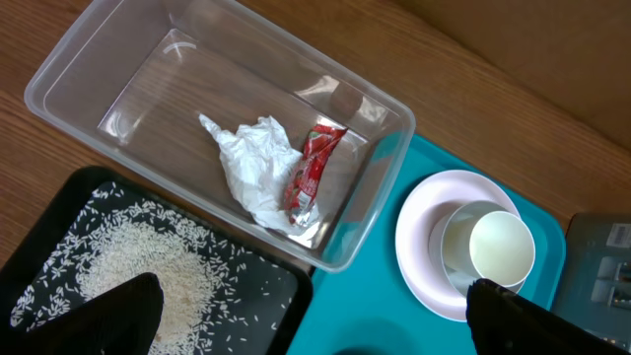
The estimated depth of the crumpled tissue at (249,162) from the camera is 33.9 centimetres.
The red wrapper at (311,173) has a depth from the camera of 36.2 centimetres.
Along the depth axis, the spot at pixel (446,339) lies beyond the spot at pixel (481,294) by 31.1 centimetres.
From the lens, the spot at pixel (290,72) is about 36.4 centimetres away.
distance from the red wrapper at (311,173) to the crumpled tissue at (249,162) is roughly 6.9 centimetres
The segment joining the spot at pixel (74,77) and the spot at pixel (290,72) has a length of 20.9 centimetres.
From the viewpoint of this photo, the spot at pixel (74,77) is 29.5 centimetres away.
